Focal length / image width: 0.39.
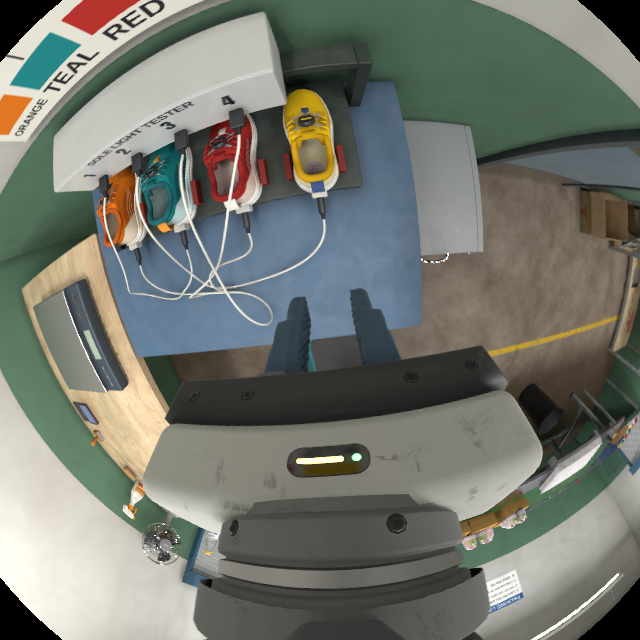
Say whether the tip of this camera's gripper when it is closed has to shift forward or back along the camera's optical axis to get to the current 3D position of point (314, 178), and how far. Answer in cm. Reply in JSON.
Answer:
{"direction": "forward", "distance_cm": 12.1}

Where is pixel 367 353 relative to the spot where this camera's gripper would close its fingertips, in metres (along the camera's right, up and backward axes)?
(0.013, -0.023, 0.062)

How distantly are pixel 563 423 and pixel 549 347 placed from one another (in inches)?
66.87

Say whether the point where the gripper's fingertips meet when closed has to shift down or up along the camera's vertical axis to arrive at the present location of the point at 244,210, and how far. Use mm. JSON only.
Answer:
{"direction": "up", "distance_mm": 165}

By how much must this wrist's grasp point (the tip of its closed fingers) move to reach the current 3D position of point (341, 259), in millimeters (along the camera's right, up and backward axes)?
(32, 100, -274)

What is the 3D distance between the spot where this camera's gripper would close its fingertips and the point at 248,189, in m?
0.26

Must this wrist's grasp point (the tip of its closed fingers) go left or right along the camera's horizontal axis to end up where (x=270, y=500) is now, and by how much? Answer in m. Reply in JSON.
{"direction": "left", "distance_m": 0.017}

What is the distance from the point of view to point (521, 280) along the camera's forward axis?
4.113 feet

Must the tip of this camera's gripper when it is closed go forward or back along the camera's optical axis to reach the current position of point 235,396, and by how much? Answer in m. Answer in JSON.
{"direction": "back", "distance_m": 0.090}

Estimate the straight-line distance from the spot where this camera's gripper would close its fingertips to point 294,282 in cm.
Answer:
30.5

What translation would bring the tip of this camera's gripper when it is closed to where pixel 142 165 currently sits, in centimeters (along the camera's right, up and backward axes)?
(-23.9, 19.3, -5.6)

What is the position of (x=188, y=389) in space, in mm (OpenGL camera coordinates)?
(-47, -25, -78)

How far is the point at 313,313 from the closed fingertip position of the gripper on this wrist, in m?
0.32

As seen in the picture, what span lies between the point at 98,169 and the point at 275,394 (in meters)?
0.38

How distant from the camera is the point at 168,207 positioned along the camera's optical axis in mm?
302

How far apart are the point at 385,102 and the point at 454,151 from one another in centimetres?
34.6

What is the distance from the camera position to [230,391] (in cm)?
7.5

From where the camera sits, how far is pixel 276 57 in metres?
0.15

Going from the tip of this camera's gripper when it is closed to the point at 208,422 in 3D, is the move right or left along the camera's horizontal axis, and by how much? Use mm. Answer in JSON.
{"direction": "left", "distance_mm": 40}

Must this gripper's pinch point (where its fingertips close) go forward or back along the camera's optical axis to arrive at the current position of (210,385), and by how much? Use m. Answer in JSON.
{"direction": "back", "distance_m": 0.085}
